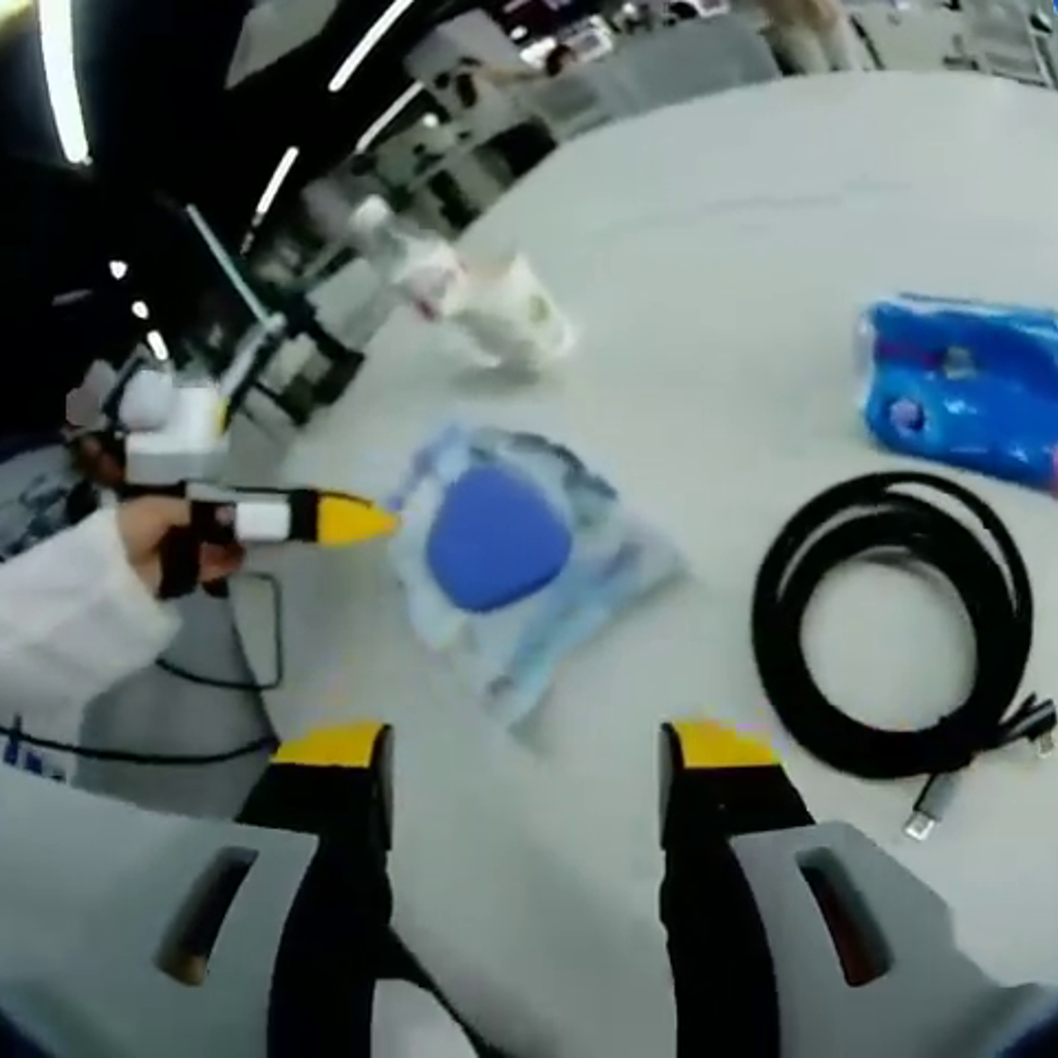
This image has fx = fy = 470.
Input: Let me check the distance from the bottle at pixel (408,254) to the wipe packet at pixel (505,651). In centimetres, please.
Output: 28.0 centimetres
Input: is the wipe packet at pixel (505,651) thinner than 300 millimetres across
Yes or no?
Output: yes
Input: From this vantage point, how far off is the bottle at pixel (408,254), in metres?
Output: 0.300 metres
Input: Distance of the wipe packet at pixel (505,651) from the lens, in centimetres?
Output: 21.5 centimetres
